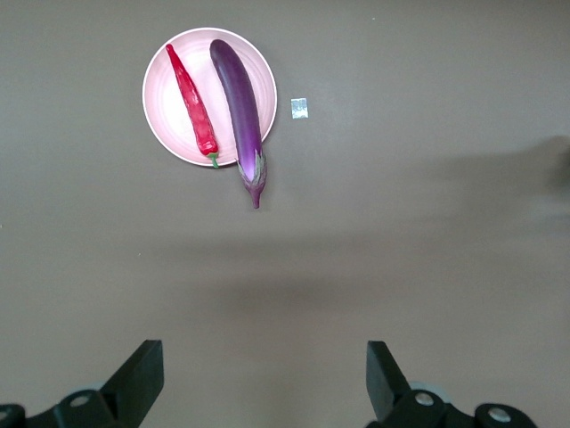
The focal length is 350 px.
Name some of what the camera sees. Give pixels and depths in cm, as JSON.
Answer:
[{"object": "small pale tag", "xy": [300, 107], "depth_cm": 53.5}]

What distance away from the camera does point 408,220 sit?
0.563m

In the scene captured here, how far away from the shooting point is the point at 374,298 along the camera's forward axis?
1.908ft

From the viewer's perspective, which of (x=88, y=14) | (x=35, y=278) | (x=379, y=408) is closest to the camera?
(x=379, y=408)

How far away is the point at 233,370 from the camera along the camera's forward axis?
1.956 feet

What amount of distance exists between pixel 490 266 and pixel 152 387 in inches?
23.22

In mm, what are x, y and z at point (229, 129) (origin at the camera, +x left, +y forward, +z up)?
(90, 532, 136)

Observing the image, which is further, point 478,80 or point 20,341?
point 20,341

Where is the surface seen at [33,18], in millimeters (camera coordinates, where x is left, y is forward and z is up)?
(377, 509, 296)

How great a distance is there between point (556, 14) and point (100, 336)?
88.8cm

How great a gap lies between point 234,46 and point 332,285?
1.321 ft

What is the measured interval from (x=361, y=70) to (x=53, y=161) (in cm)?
50.1

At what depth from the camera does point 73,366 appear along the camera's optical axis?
0.590 meters

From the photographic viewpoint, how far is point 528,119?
1.780 ft

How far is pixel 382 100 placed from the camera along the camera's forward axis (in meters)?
0.535

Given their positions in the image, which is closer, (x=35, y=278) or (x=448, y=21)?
(x=448, y=21)

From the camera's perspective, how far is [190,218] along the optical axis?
556 mm

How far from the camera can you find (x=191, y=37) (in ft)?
1.644
